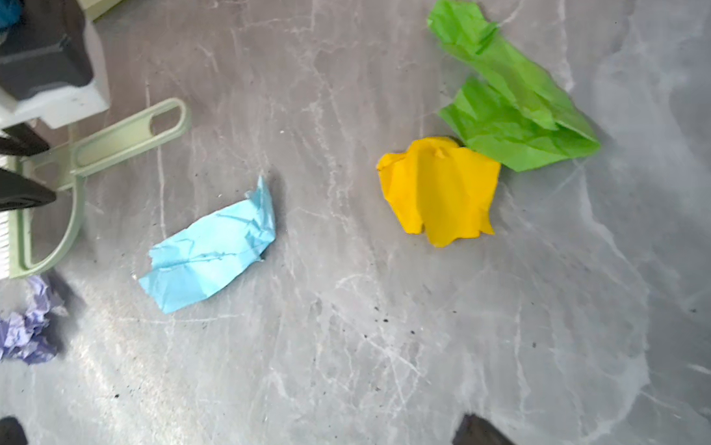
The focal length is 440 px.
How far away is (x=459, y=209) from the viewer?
9.42 inches

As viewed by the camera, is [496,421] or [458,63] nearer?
[496,421]

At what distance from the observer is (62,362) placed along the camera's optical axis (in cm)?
23.7

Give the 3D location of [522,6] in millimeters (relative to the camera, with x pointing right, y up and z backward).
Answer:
(89, 114, -271)

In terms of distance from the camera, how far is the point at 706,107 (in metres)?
0.260

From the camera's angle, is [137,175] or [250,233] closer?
[250,233]

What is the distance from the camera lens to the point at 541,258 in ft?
0.813

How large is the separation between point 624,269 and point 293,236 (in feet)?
0.513

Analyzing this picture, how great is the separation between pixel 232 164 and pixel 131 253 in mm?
81

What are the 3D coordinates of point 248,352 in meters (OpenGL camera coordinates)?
(-0.060, -0.067, -0.239)

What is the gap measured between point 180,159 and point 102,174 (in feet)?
0.183

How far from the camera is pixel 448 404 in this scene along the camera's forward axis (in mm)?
236

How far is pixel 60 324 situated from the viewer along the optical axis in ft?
0.789

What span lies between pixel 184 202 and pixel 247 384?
10.5 centimetres

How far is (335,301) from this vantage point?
24.3 cm

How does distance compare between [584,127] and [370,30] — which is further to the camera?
[370,30]

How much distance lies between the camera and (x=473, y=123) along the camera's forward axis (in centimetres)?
25.4

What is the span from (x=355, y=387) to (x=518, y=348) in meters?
0.079

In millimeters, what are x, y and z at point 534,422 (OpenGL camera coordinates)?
(76, -84, -235)

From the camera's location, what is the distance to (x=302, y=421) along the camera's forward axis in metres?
0.234

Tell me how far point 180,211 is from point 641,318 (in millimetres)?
234
